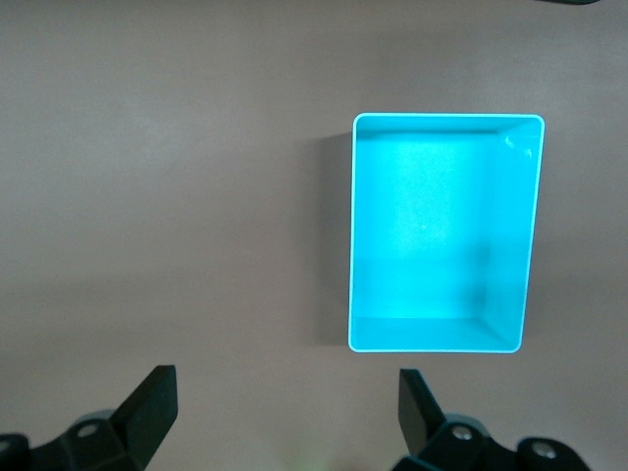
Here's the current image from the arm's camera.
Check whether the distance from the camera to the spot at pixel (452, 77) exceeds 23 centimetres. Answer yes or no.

Yes

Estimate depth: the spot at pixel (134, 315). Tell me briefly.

Estimated at 62.7 centimetres.

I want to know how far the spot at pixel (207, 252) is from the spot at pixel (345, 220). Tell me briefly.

Around 22.6 centimetres.

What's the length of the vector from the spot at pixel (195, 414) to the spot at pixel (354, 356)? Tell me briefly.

Around 29.6 centimetres.

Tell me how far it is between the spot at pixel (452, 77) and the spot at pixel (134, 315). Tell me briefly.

62.6 centimetres or so.

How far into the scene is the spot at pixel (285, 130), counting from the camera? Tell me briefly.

Approximately 57.3 centimetres.

